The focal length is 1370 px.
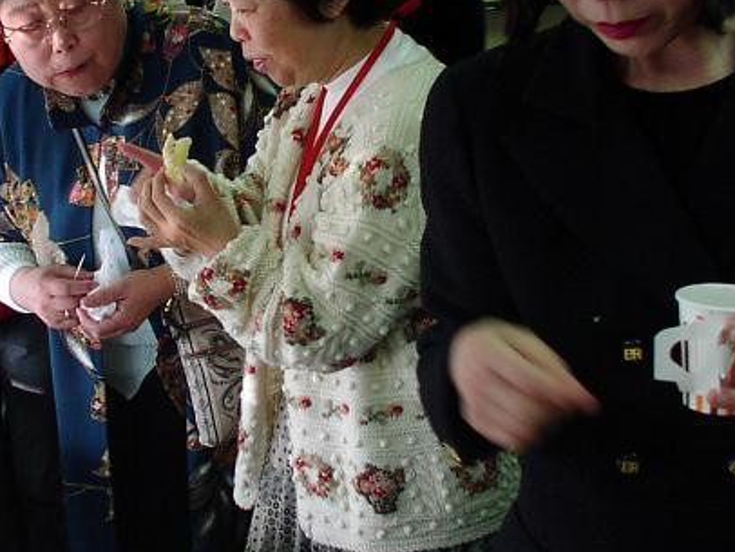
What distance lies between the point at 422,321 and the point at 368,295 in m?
0.12

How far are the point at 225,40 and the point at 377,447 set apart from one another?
0.82 m

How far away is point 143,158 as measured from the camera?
2.01m

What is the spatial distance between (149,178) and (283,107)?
265mm

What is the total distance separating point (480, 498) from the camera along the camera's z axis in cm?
185

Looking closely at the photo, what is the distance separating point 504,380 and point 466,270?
0.55 ft

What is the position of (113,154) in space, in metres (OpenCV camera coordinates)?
(-0.42, -0.20, 2.23)

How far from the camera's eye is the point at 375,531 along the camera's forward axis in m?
1.82

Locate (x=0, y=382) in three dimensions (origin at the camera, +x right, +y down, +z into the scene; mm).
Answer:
(-742, 218, 2730)

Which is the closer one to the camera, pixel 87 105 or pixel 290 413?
pixel 290 413

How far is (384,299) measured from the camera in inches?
68.2

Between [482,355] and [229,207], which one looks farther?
[229,207]

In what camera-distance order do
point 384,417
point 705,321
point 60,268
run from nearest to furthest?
point 705,321 < point 384,417 < point 60,268

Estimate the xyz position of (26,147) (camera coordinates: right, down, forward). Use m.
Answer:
(-0.59, -0.22, 2.31)

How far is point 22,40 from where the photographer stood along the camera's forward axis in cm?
218

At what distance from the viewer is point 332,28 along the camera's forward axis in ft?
6.15

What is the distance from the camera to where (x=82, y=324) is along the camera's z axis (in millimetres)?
2223

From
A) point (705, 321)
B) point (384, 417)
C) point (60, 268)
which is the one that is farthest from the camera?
point (60, 268)

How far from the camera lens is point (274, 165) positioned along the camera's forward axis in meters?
1.98

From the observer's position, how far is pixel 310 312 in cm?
172

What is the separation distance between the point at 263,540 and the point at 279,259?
0.44 meters

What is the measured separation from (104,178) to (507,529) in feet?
3.70
